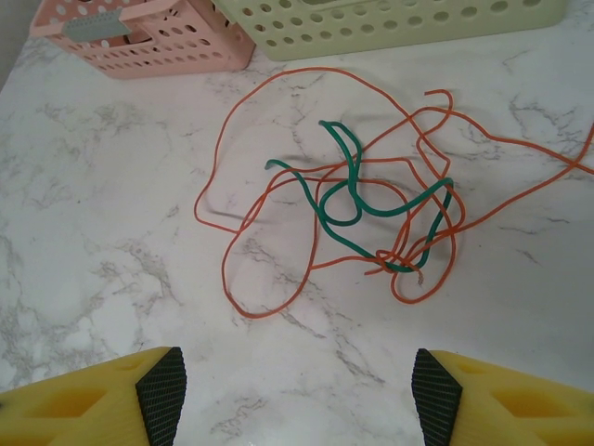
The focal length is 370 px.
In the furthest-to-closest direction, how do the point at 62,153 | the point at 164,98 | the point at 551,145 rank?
the point at 62,153 > the point at 164,98 > the point at 551,145

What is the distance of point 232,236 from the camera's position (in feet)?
0.855

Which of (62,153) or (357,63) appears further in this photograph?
(62,153)

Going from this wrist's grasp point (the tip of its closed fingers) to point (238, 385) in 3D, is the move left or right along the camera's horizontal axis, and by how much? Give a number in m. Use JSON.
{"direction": "left", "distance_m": 0.036}

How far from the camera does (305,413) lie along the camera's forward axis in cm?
19.9

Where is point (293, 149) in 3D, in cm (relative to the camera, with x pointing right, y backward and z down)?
(-0.2, -25.9, -5.4)

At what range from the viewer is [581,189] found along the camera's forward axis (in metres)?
0.172

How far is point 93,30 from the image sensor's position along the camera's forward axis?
0.939ft

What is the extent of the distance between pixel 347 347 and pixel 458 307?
0.202 feet

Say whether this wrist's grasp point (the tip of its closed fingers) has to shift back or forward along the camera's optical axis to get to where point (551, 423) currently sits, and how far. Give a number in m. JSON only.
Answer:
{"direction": "back", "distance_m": 0.034}

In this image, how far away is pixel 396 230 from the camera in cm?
20.7

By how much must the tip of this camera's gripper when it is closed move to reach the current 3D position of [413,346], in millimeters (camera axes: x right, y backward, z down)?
(58, -91, 25)

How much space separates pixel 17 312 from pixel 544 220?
0.443 meters

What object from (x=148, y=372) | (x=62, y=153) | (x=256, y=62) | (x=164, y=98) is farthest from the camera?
(x=62, y=153)

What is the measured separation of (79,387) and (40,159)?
45.9 cm

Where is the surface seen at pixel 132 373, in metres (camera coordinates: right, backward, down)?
(-0.034, -0.075, 0.030)

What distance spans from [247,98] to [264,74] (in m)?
0.024

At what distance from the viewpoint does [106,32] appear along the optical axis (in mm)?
283

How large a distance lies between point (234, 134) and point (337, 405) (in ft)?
0.679

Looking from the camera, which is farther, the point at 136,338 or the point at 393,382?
the point at 136,338

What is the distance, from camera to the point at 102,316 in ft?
0.977

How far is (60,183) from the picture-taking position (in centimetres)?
39.2

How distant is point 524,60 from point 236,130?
0.649 ft

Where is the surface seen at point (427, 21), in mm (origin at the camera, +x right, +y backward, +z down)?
(76, -213, -120)

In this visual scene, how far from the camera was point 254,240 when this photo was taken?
0.250 meters

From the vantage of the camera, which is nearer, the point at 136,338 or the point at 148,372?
the point at 148,372

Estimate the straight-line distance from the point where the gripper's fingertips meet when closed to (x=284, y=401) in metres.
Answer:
0.130
